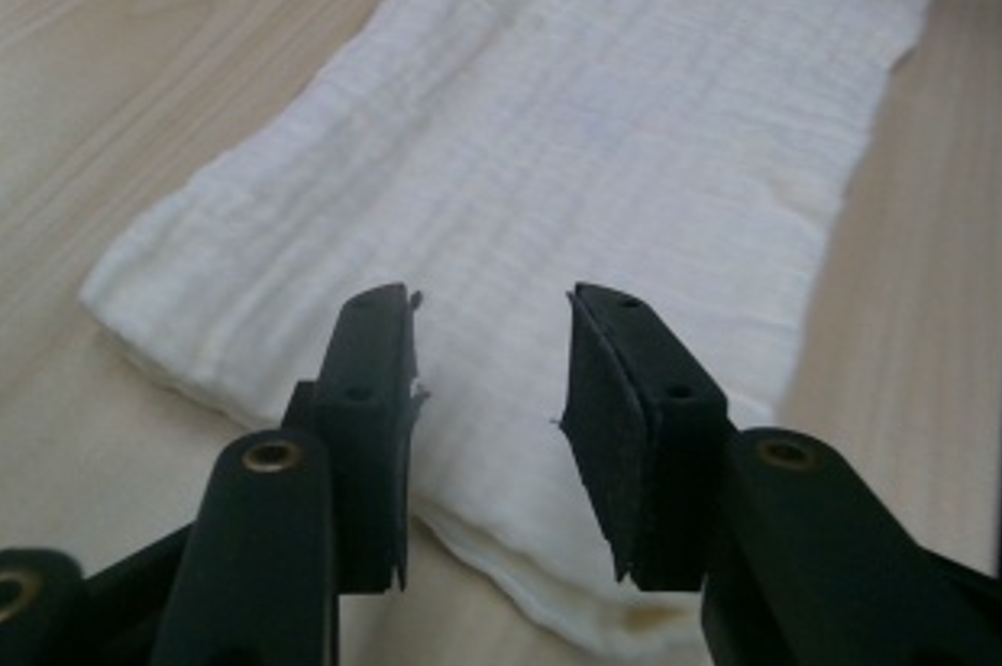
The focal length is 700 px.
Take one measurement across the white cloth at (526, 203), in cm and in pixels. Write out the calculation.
Actual size ~ 14.2 cm
Edges: (283, 113), (804, 306)
Apparent size = sqrt((804 - 283)**2 + (306 - 113)**2) = 556 px
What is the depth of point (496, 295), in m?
0.17
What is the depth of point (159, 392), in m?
0.14
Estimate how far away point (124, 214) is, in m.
0.17
